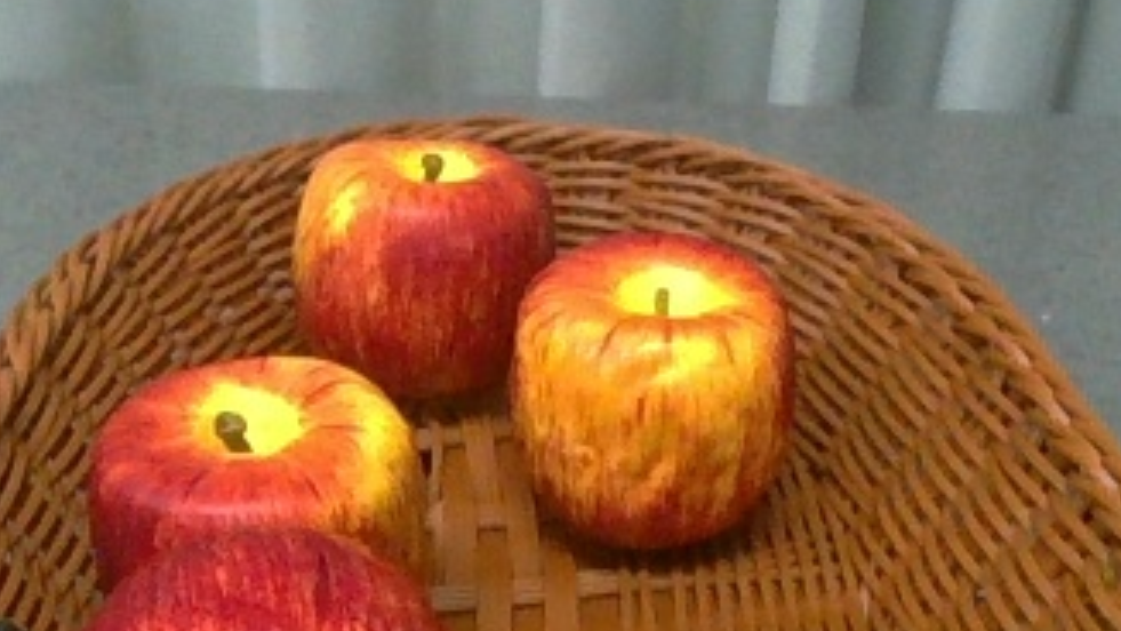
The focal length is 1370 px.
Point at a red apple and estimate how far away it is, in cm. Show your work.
Location: (423, 241)
Opposite edges: (416, 397), (428, 143)
Span in the image = √((428 - 416)² + (397 - 143)²) = 254 px
Real span ≈ 6.8 cm
Distance from the camera = focal length · real span / span in the image = 1370 · 6.8 / 254 = 36.7 cm
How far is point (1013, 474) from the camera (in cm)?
28.7
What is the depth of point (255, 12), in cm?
64.8
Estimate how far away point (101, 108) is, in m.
0.64
